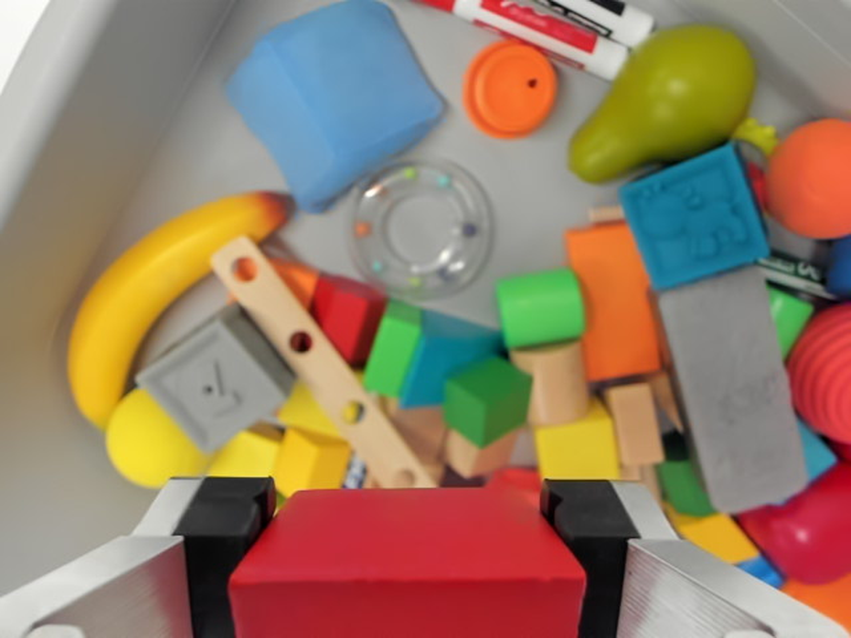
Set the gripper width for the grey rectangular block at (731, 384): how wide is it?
Around 2.1 inches.
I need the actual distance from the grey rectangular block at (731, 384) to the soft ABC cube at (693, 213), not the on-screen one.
Around 3.6 inches.
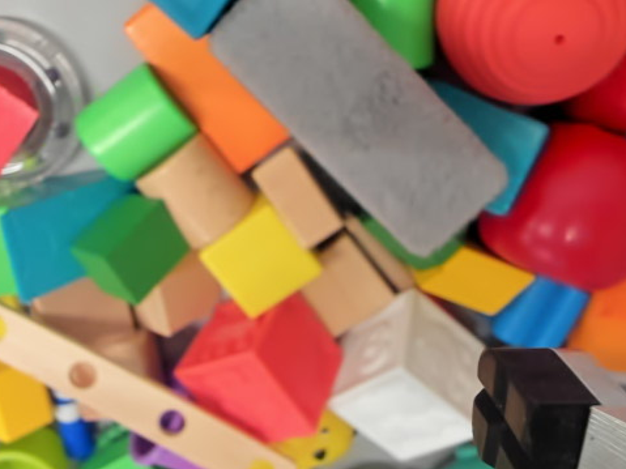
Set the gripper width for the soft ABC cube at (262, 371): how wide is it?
Around 2.9 inches.
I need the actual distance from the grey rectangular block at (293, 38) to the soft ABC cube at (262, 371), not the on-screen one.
Around 6.0 inches.
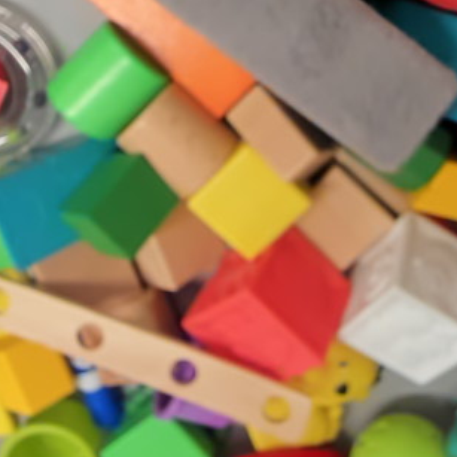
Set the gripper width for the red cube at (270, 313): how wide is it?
Around 2.8 inches.
